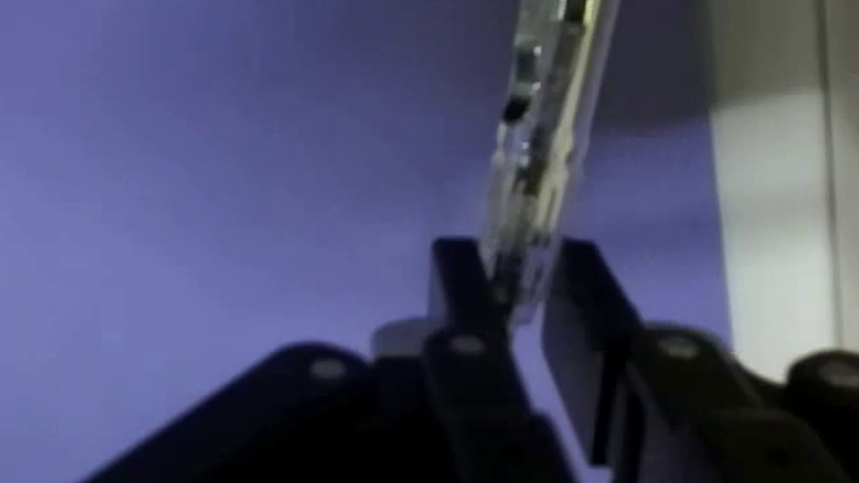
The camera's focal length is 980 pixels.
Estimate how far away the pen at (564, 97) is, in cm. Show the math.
True size ≈ 1.5 cm
Edges: (509, 85), (596, 105)
Size in the image = √((596 - 509)² + (105 - 85)²) = 89 px
Distance from the camera = focal length × true size / size in the image = 980 × 1.5 / 89 = 16.5 cm
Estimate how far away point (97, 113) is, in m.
0.234
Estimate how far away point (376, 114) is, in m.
0.234
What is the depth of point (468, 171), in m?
0.238
